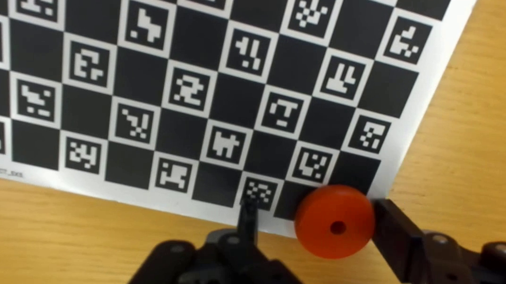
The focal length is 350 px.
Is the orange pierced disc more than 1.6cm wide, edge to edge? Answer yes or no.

Yes.

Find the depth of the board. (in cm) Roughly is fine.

15cm.

